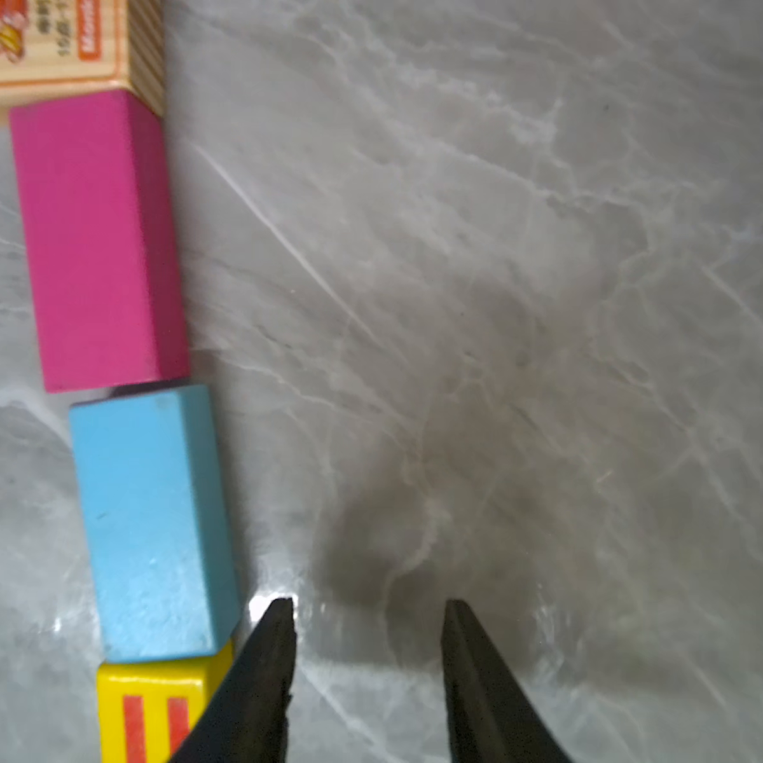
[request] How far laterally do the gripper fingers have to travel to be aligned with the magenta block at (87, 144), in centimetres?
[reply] left by 6.3 centimetres
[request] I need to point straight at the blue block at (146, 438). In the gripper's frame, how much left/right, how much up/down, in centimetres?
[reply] left by 5.2 centimetres and up by 3.3 centimetres
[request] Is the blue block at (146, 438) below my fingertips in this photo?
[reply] no
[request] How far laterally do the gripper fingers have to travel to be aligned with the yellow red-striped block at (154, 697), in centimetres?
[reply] left by 5.1 centimetres
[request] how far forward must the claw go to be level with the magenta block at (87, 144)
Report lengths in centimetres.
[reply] 4.3 centimetres
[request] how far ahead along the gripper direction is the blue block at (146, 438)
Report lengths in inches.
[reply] 0.8 inches
